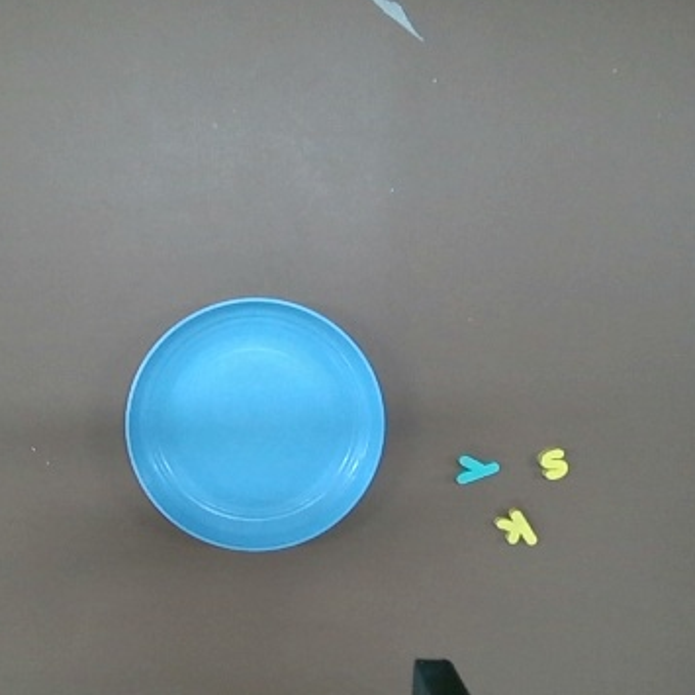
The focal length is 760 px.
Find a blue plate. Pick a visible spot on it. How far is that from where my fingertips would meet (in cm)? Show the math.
Where the fingertips would meet: at (191, 677), depth ≈ 16.4 cm
Blue plate: at (257, 410), depth ≈ 59.8 cm
Forward = object depth - fingertip depth = 59.8 - 16.4 = 43.4 cm
Right of the fingertips ≈ 2.5 cm
Down from the fingertips ≈ -4.7 cm
Straight-line distance = sqrt(forward^2 + right^2 + down^2) = sqrt(43.4^2 + 2.5^2 + (-4.7)^2) = 43.7 cm
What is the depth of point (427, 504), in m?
0.615
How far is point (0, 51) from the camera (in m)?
0.561
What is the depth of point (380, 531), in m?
0.619
